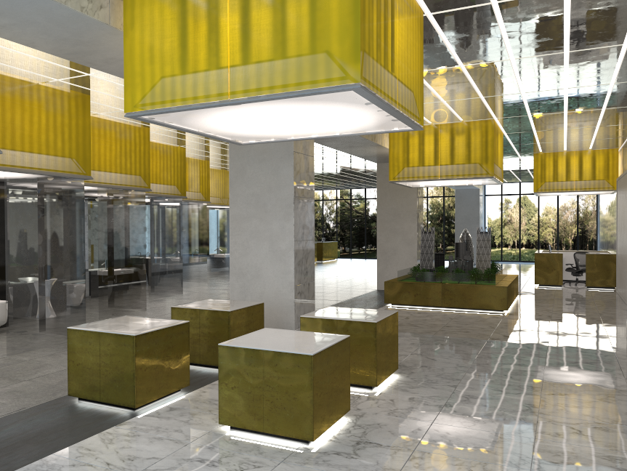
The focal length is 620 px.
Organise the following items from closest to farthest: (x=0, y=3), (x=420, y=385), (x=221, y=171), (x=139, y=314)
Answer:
(x=0, y=3) → (x=420, y=385) → (x=139, y=314) → (x=221, y=171)

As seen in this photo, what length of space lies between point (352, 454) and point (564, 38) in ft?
27.8

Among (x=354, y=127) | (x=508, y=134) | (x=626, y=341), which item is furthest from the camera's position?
(x=508, y=134)

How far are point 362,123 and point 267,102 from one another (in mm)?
2255

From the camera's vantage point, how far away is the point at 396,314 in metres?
11.7

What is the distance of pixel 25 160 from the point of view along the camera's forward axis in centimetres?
1222

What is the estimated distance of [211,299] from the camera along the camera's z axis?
508 inches

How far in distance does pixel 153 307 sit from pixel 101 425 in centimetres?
1237

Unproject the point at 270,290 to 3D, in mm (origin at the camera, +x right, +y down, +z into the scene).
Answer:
(-988, 1258, 14364)

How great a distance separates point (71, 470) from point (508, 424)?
5856 millimetres

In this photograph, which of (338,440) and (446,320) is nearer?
(338,440)

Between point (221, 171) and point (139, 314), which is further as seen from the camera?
point (221, 171)

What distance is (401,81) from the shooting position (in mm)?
8573

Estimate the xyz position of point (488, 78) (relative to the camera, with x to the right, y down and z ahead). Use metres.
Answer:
(3.71, -3.42, 14.84)

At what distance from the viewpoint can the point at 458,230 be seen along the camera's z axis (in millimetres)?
48787

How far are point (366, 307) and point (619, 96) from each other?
9113 millimetres

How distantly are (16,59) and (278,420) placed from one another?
26.9 feet

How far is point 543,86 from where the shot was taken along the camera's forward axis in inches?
627

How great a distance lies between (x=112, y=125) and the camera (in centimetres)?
1749

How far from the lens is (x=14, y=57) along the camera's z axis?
10.7 m

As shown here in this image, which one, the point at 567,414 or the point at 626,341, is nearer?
the point at 567,414

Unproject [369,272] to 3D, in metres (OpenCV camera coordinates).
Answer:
(3.13, 2.17, 38.34)

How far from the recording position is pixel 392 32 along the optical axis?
8.12 metres
